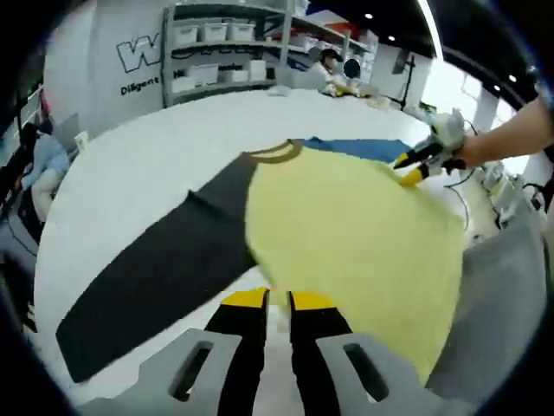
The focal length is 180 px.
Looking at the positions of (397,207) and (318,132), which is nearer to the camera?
(397,207)

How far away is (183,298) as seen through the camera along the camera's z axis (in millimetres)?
144

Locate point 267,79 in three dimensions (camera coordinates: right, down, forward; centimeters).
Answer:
(-17.9, -175.0, 207.6)

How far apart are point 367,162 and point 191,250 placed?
14.71 inches

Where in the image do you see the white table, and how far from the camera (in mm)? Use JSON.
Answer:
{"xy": [130, 165], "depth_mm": 308}

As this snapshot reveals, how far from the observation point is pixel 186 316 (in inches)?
5.21

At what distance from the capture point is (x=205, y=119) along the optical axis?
518mm

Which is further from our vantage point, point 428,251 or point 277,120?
point 277,120

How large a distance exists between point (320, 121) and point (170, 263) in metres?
0.584

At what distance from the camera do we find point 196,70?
1517 mm

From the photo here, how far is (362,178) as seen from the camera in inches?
12.64

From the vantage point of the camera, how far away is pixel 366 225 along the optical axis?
0.235 m

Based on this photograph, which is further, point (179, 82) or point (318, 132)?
point (179, 82)

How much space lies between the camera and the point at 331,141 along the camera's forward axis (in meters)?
0.432

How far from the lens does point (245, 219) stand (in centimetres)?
22.5

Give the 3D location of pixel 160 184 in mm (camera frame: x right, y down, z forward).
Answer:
(-207, -40, 266)

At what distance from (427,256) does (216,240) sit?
0.942ft

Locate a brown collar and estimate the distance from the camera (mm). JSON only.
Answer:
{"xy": [275, 153], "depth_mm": 349}

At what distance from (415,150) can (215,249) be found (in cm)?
42.7

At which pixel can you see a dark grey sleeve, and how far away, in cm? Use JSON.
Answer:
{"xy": [147, 269], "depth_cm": 15.8}
